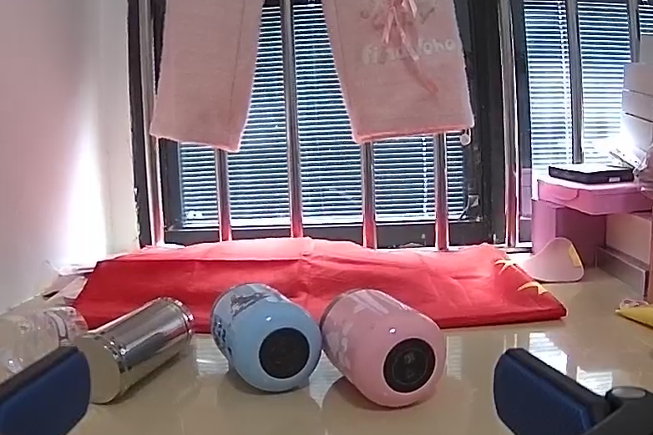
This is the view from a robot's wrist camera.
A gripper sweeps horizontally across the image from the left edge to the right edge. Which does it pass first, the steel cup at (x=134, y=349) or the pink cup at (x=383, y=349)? the steel cup
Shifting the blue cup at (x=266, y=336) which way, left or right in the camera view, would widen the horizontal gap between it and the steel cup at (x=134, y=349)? right
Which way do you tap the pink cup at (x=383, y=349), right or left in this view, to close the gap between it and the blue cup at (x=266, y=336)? left
